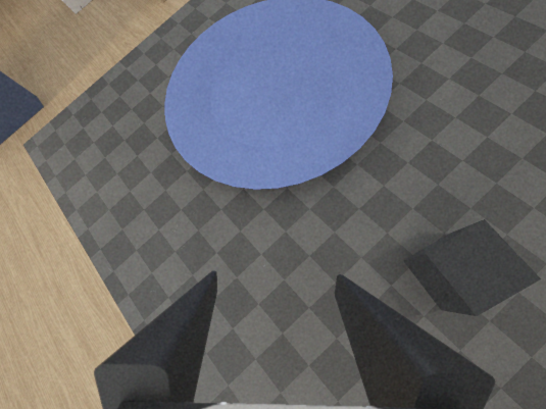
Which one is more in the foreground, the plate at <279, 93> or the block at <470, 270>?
block

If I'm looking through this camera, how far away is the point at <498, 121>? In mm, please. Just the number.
239

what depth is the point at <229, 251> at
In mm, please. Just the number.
237

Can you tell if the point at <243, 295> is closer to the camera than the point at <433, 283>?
no

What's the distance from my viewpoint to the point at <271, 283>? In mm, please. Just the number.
222

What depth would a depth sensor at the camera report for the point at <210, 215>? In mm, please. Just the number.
252

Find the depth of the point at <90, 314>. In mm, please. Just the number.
894

